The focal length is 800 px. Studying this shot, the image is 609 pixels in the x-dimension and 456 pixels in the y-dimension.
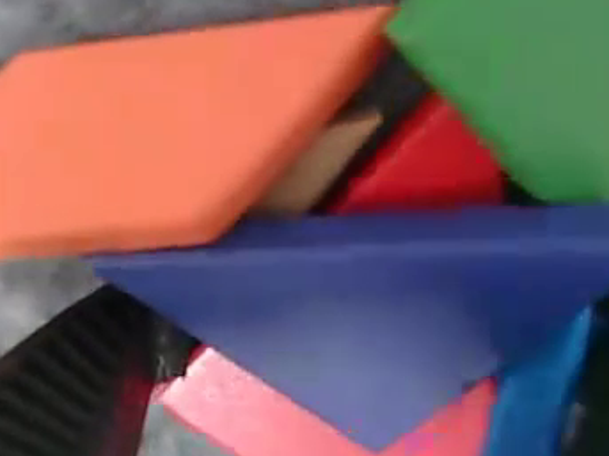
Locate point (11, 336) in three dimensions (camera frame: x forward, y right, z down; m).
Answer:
(0.123, -0.045, 0.017)

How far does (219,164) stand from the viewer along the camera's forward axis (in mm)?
79

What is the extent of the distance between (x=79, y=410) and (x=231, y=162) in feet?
0.118

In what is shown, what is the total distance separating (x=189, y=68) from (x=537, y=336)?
0.049 metres

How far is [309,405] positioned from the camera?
0.111m

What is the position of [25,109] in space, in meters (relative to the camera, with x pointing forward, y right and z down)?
(0.092, -0.033, -0.014)

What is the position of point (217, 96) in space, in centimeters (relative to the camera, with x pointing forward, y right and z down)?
(8.5, -0.9, -1.4)

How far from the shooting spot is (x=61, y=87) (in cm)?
9.2

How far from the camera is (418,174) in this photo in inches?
3.94

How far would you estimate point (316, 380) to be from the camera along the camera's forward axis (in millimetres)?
107

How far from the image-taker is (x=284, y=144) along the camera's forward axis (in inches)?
3.18

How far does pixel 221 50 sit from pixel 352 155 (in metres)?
0.026

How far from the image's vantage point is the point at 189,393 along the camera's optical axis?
4.63 inches

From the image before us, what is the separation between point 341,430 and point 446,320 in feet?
0.098

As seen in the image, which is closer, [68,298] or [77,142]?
[77,142]

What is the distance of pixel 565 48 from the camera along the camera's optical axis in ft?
0.281

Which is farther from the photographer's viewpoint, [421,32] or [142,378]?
[142,378]

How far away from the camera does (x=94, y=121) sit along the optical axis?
88 millimetres

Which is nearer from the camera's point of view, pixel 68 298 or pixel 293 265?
pixel 293 265

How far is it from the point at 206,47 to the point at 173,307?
0.031 m
